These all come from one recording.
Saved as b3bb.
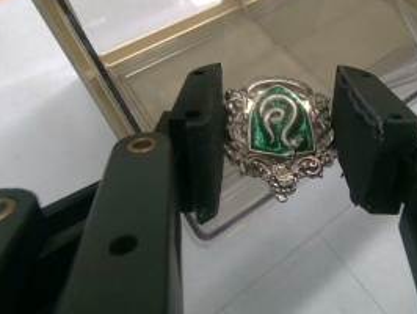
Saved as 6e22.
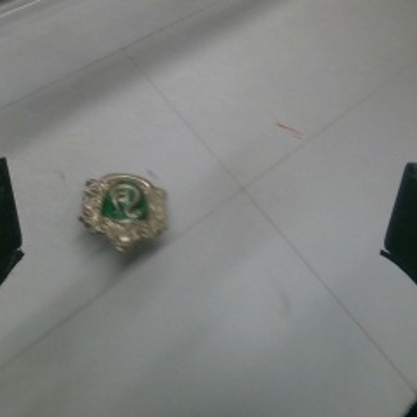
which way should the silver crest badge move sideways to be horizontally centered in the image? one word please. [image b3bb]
left
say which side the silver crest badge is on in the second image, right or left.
left
